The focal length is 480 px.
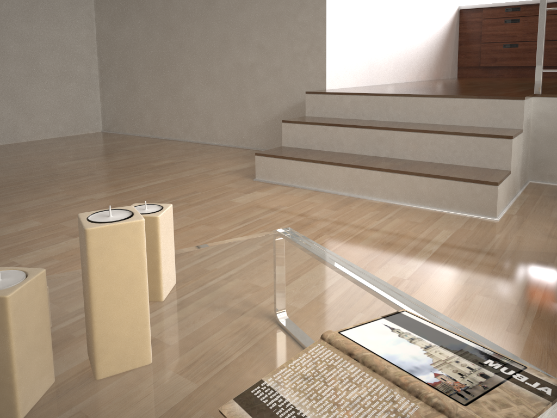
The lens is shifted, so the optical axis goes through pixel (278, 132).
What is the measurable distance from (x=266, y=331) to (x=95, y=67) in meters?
4.32

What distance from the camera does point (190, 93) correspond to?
12.6ft

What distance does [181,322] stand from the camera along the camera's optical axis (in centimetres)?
67

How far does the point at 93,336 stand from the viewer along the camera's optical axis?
1.78ft

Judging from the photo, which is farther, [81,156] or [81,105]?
[81,105]

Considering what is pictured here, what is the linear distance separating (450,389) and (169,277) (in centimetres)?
46

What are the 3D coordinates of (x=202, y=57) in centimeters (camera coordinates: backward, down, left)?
(-372, -58, 59)

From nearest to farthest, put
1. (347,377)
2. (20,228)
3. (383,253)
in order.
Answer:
1. (347,377)
2. (383,253)
3. (20,228)

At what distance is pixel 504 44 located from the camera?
16.9 feet

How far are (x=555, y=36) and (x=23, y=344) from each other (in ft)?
18.0

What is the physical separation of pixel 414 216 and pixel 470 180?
0.27 m

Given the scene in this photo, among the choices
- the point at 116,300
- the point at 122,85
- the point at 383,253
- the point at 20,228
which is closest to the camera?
the point at 116,300

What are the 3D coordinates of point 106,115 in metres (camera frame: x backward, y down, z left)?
(-4.55, -0.16, 1.64)

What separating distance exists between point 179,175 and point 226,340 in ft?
6.99

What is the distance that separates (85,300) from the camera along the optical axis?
57 centimetres

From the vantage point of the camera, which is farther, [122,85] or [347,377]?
[122,85]

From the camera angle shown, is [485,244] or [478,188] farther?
[478,188]

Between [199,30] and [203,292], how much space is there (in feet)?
10.4

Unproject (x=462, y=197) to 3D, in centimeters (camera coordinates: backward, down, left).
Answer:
(-193, 26, -74)

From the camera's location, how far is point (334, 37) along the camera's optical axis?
3.14 m

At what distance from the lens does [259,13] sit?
11.0 ft

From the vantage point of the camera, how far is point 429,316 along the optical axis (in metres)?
0.68

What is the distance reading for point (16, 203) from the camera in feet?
7.15
